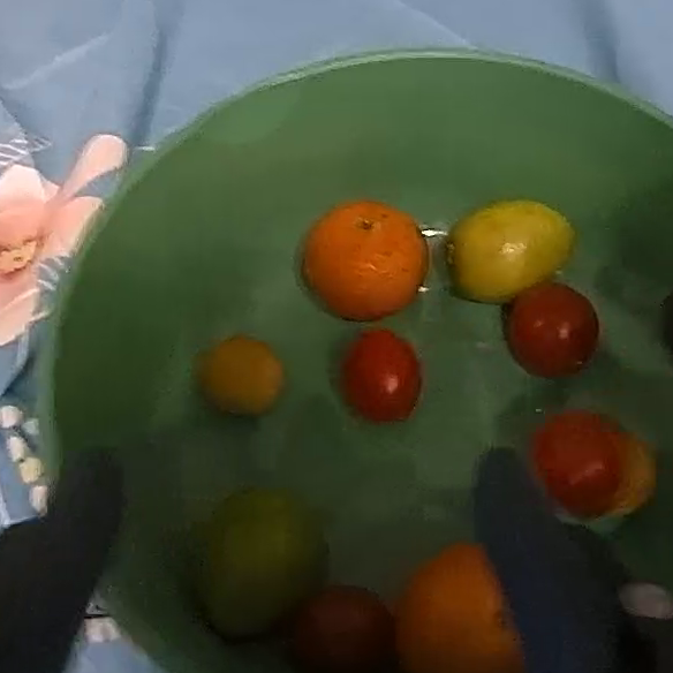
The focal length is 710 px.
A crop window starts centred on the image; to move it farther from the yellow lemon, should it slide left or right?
Left.
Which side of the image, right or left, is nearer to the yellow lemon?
Right.
